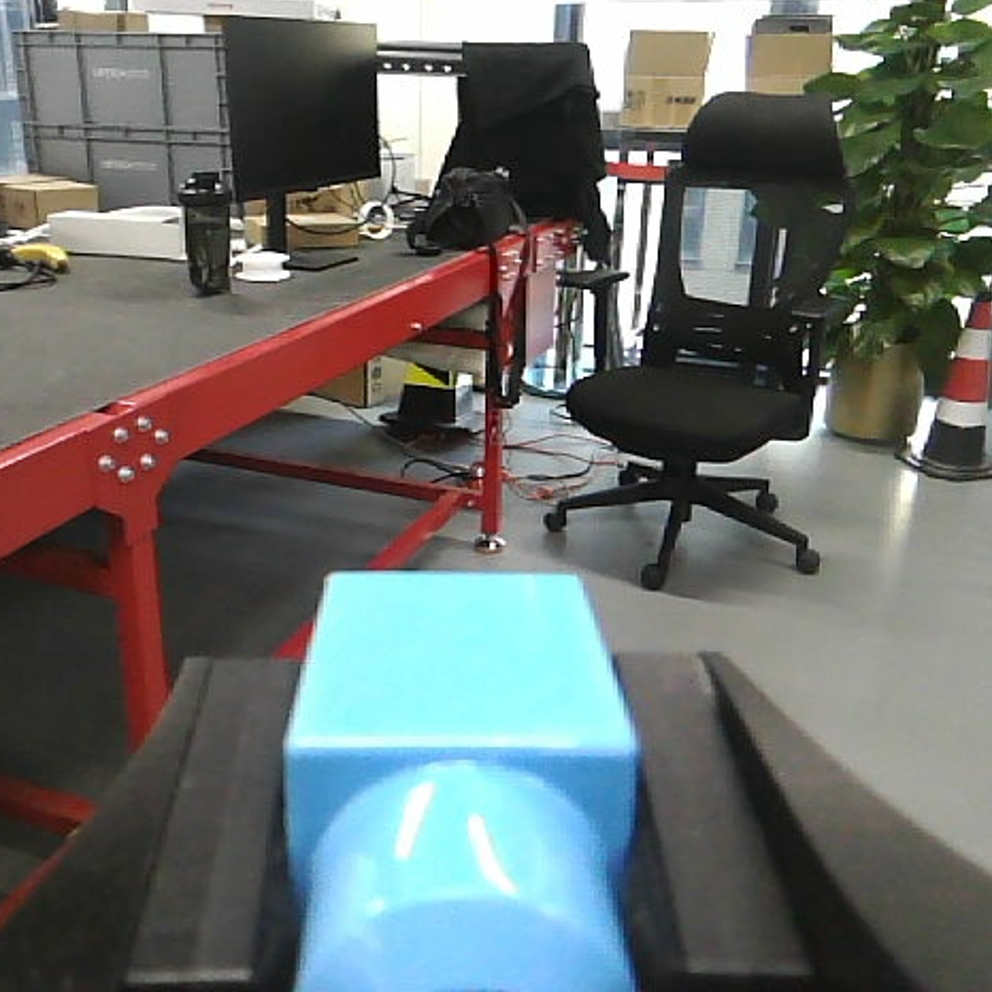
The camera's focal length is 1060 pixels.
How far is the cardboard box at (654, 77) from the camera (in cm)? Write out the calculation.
Actual span ≈ 23.2 cm
Opposite edges: (626, 74), (704, 84)
Span in pixels = √((704 - 626)² + (84 - 74)²) = 79 px
Depth = focal length × actual span / span in pixels = 1060 × 23.2 / 79 = 311.3 cm
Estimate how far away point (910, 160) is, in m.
2.860
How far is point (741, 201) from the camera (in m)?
2.515
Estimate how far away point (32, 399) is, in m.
1.220
